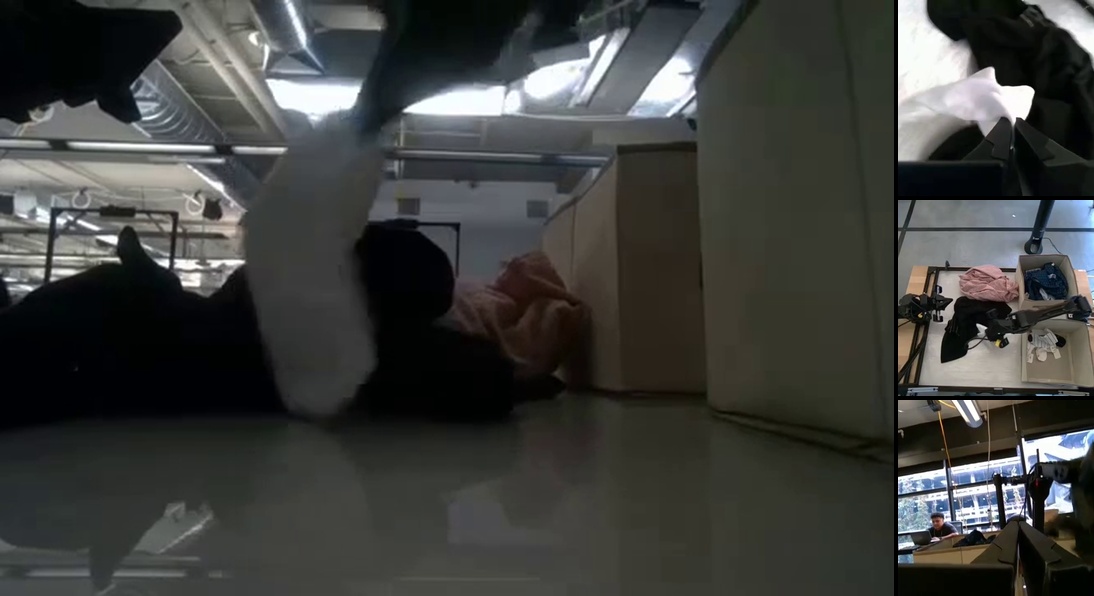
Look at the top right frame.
Operator: How far away does the white sock located at x=973, y=101 sit from the point where this was shot? (in cm) No need to be exact.
Robot: 13
Operator: Estimate the true distance between the white sock located at x=973, y=101 and the spot at x=1040, y=173. (in cm) No need to be exact.
Robot: 8
Operator: Which is further into the scene, the spot at x=1049, y=68 or the spot at x=1060, y=15?
Robot: spot at x=1060, y=15
Operator: Is the spot at x=995, y=35 farther from the camera than the spot at x=1040, y=173, or is it the other way around?
Robot: spot at x=995, y=35
Operator: Depth of the spot at x=1079, y=53 from the viewer? (in cm) No need to be exact.
Robot: 27
Operator: Of the spot at x=1052, y=18 and the spot at x=1034, y=43, which sits deeper in the scene?
Robot: spot at x=1052, y=18
Operator: Now find how far the spot at x=1049, y=68 is from the spot at x=995, y=35. (in cm) No need to be exact.
Robot: 9
